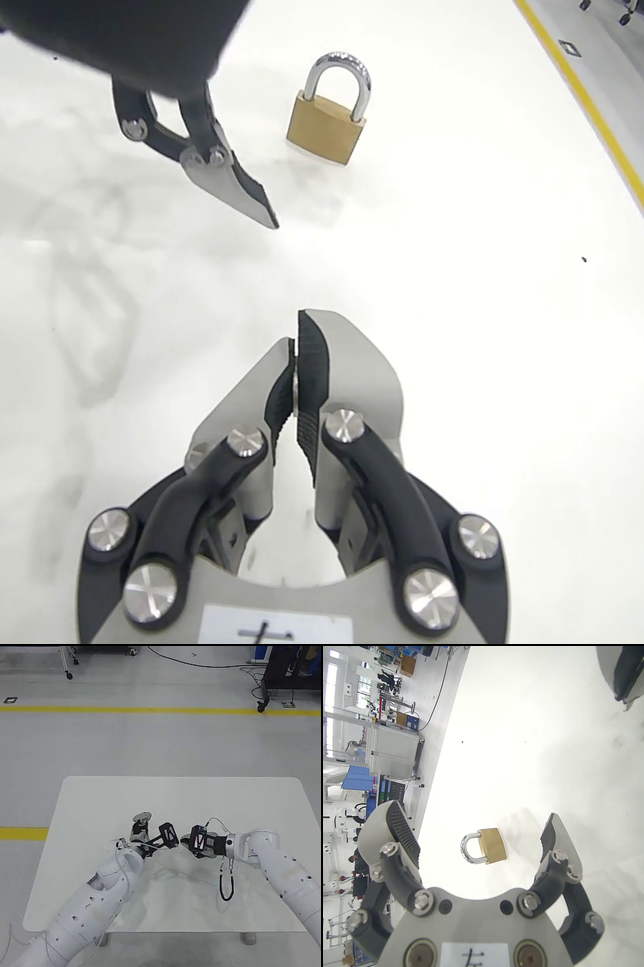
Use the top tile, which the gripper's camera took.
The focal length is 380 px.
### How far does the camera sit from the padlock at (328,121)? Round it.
Depth: 23 cm.

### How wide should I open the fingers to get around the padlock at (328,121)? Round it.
Looks like 4 cm.

